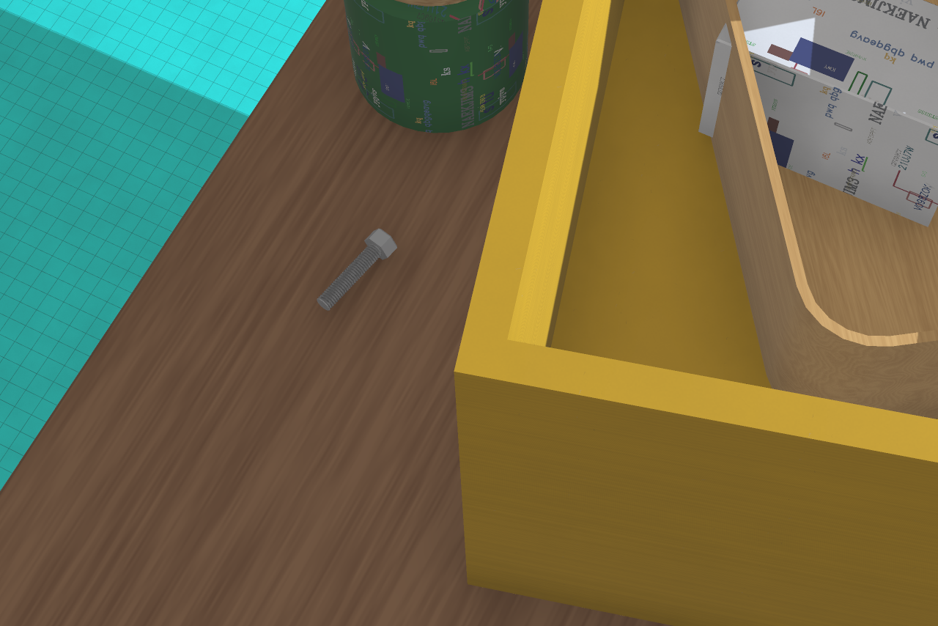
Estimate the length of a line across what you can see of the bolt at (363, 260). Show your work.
Physical size ≈ 4.5 cm
Endpoints: (320, 304), (388, 235)
Size in pixels = √((388 - 320)² + (304 - 235)²) = 97 px
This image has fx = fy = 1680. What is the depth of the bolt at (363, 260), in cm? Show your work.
Distance from the camera = focal length · physical size / size in pixels = 1680 · 4.5 / 97 = 77.9 cm
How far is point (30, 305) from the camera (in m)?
1.534
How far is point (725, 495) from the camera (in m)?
0.564
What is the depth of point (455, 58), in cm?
75.6
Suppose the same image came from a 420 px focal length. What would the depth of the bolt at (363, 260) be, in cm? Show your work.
Distance from the camera = focal length · physical size / size in pixels = 420 · 4.5 / 97 = 19.5 cm
